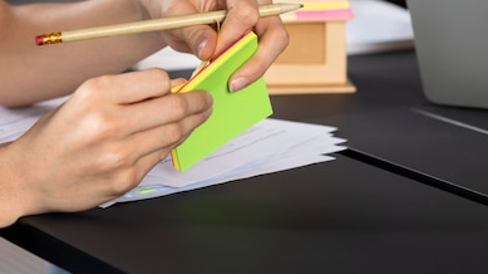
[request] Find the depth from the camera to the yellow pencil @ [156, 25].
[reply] Estimated at 123.2 centimeters.
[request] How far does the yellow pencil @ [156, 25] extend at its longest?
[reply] It's about 18.2 centimeters long.
